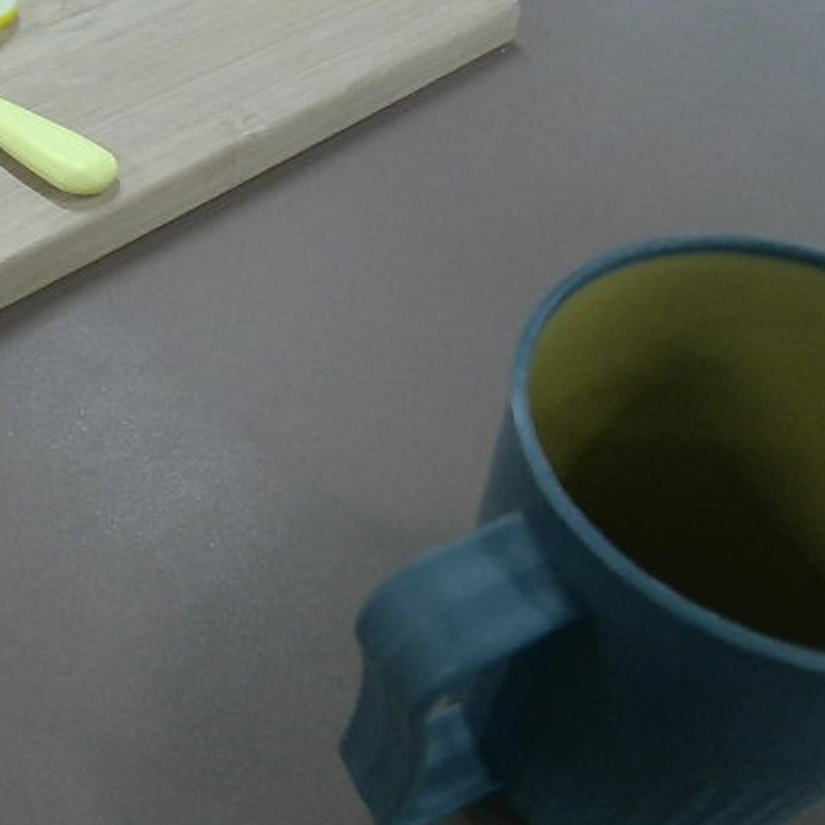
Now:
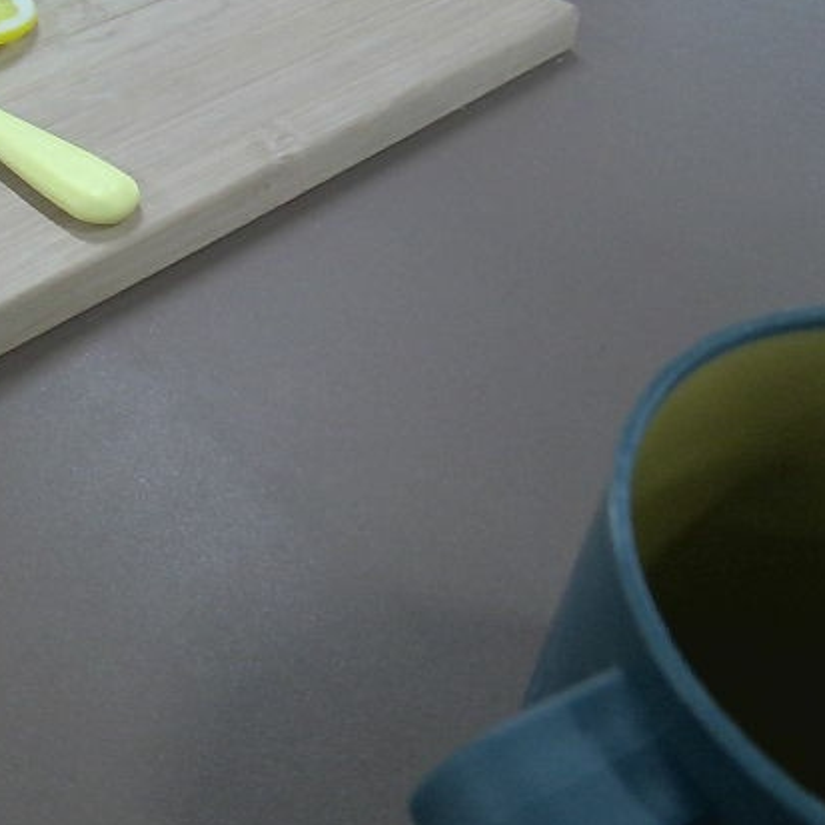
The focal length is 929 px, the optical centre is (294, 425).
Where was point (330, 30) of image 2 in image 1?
[292, 22]
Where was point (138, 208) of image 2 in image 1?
[116, 181]
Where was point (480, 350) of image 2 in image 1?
[428, 307]
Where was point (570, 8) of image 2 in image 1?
[512, 3]
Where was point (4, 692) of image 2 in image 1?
[5, 601]
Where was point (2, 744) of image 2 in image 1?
[4, 644]
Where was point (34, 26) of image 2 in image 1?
[16, 16]
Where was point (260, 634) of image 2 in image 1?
[232, 549]
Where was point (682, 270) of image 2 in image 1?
[610, 237]
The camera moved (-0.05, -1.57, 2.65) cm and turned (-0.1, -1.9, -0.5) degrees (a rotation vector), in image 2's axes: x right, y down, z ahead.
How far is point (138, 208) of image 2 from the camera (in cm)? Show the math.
In image 1: (116, 181)
Lens distortion: small
Corrected for the turn = (116, 181) rotated by (0.1, 1.9, 0.5) degrees = (150, 179)
Parallax in y = 179 - 208 = -29 px
Pixels from centre = 179 - 425 = -246 px
Depth = (focal length * move down - pixels from centre * move ahead) / parallax = (929 * (-1.57) - (-246) * 2.65) / (-29) = (-1458.53 - (-651.9)) / (-29) = -806.63 / (-29) = 27.8 cm
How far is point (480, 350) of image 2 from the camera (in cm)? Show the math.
In image 1: (428, 307)
Lens distortion: small
Corrected for the turn = (428, 307) rotated by (0.1, 1.9, 0.5) degrees = (461, 306)
Parallax in y = 306 - 350 = -44 px
Pixels from centre = 306 - 425 = -119 px
Depth = (focal length * move down - pixels from centre * move ahead) / parallax = (929 * (-1.57) - (-119) * 2.65) / (-44) = (-1458.53 - (-315.35)) / (-44) = -1143.18 / (-44) = 26.0 cm
